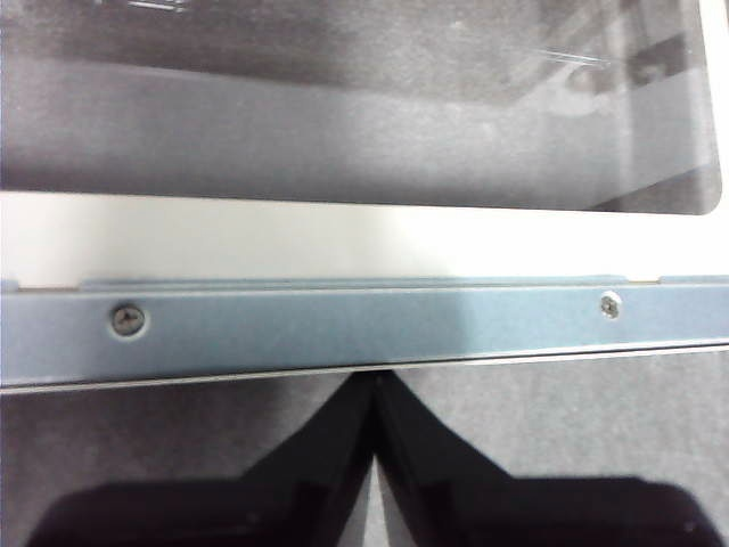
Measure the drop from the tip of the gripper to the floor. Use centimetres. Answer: Approximately 3.8 cm
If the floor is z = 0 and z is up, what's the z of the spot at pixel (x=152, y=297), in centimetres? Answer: Approximately 4.9 cm
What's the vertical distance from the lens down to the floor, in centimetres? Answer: Approximately 16.7 cm
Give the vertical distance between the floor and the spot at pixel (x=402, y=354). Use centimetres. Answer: Approximately 5.2 cm
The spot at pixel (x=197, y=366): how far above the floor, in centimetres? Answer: Approximately 5.1 cm
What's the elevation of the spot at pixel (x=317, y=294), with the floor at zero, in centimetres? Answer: Approximately 4.9 cm
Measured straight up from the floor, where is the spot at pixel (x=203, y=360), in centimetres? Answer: Approximately 5.1 cm
